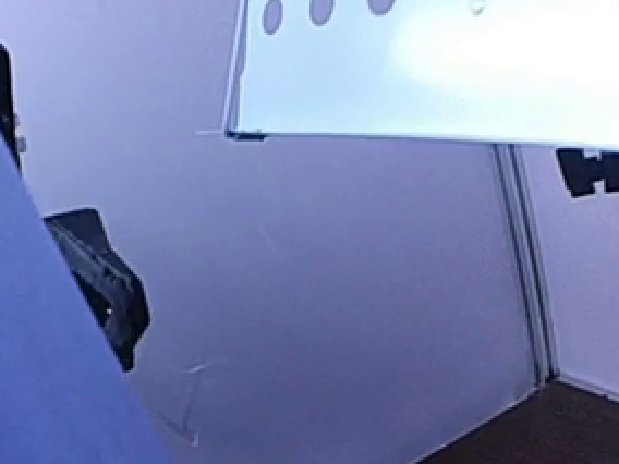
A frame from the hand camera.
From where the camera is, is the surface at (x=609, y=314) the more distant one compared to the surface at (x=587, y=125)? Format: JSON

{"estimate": true}

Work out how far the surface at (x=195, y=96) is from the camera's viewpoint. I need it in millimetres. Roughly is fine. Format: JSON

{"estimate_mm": 784}

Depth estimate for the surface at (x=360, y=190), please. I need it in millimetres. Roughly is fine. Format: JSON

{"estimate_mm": 885}

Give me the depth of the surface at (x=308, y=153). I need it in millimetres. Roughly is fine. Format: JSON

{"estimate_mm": 850}

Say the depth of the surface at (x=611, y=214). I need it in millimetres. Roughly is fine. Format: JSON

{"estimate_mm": 850}

